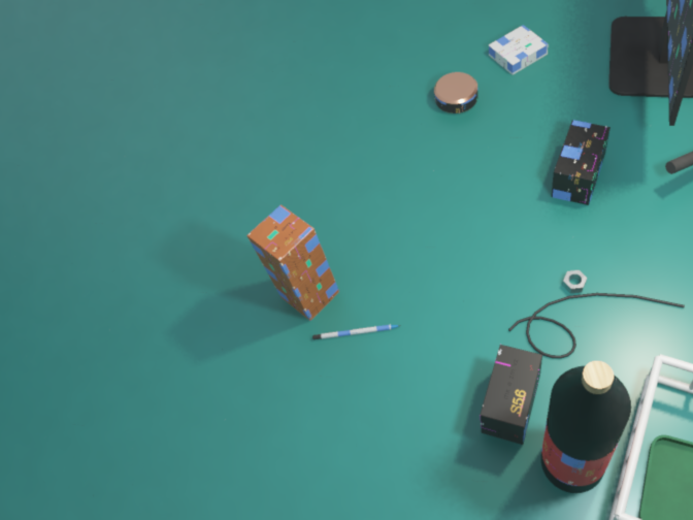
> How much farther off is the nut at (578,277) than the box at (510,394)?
15.1 centimetres
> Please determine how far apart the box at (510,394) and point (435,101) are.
65.0 centimetres
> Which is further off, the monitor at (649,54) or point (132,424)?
the monitor at (649,54)
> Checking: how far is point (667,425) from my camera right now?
94.8 centimetres
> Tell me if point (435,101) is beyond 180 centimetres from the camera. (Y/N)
N
